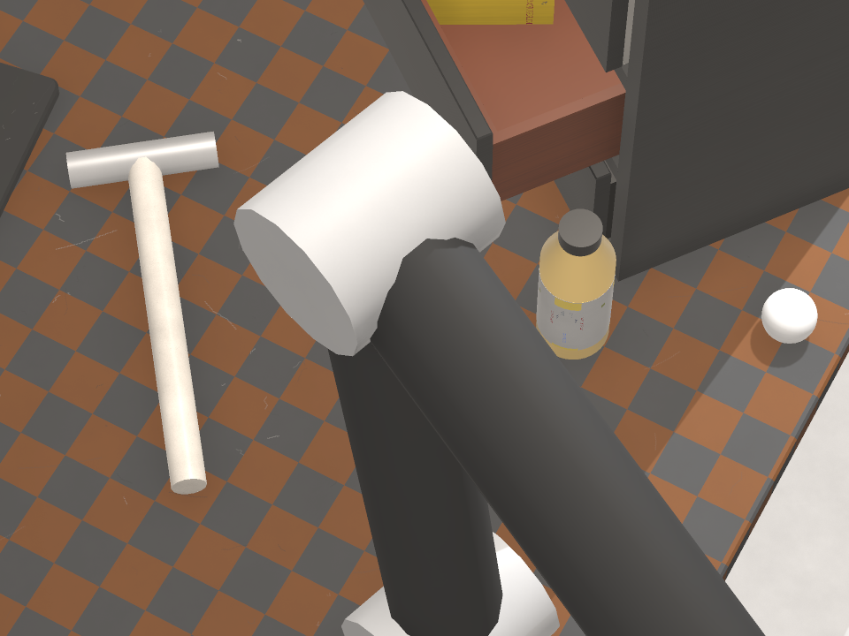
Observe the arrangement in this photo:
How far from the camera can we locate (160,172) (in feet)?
7.203

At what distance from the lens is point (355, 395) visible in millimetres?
1632

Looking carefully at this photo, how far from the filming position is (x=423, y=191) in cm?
150.8

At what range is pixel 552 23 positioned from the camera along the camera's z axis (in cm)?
210.7

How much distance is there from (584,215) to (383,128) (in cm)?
52.3

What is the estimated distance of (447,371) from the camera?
1500 mm

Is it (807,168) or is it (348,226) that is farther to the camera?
(807,168)

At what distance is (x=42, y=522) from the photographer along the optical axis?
2.085 meters

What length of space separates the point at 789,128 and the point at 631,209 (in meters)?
0.124

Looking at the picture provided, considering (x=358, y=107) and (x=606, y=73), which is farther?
(x=358, y=107)

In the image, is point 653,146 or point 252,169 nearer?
point 653,146

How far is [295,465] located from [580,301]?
0.768 ft

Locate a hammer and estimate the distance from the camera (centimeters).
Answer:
(159, 278), 214.5 centimeters

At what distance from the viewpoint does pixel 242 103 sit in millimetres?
2242

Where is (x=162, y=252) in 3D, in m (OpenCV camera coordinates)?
(-0.190, -0.048, 2.156)

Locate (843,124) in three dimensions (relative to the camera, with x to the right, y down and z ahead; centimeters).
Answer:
(29.7, -13.8, 211.0)

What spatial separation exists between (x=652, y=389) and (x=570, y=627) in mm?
192

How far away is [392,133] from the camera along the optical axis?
4.977 feet
